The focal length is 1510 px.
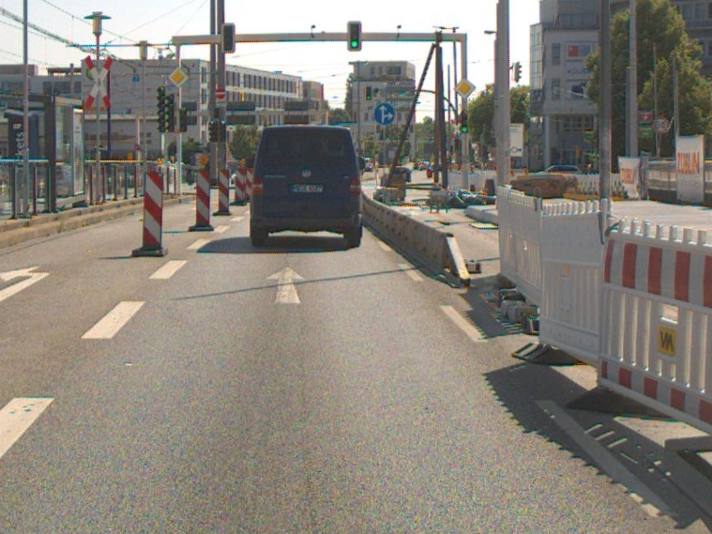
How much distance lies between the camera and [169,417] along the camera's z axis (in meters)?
8.83

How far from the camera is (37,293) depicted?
16.2 m

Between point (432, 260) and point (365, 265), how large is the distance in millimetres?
1169

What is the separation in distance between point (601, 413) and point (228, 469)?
2.71 meters

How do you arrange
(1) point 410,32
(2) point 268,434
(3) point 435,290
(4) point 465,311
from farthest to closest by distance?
(1) point 410,32, (3) point 435,290, (4) point 465,311, (2) point 268,434

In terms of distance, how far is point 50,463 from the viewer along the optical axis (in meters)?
7.46

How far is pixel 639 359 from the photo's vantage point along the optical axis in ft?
29.1

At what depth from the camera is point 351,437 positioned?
816 cm

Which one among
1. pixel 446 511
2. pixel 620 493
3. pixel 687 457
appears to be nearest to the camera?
pixel 446 511

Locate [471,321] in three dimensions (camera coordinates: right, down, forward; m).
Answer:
(1.05, 0.47, 13.94)

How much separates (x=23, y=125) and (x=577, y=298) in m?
21.5

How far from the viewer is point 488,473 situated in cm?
741

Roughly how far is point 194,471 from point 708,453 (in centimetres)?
255

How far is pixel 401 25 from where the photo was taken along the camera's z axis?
5576 centimetres

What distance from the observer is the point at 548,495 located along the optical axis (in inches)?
271

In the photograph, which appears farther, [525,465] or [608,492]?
[525,465]

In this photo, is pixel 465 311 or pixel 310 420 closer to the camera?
pixel 310 420

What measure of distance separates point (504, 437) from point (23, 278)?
10922 mm

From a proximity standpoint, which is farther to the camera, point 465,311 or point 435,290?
point 435,290

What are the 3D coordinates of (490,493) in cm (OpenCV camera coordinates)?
(60, 97, 699)

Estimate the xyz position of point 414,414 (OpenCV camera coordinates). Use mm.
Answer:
(340, 825, 9085)

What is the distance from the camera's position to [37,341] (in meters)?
12.2

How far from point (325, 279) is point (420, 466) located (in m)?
11.0
